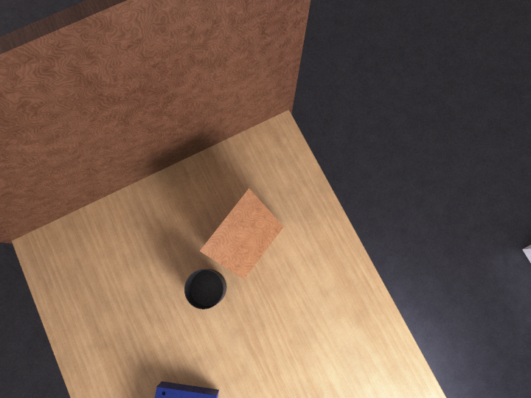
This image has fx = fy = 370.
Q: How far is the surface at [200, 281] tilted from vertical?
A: 90 degrees.
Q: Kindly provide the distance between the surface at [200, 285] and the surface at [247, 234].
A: 175 millimetres.
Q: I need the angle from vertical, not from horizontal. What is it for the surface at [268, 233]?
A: 30 degrees.
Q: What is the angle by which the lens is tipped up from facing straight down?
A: 11 degrees.
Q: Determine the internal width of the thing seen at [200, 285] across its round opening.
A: 81 millimetres.
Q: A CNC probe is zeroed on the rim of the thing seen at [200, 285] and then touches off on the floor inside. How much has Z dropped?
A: 58 millimetres.
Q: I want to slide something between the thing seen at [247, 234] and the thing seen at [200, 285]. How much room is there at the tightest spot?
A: 21 millimetres.
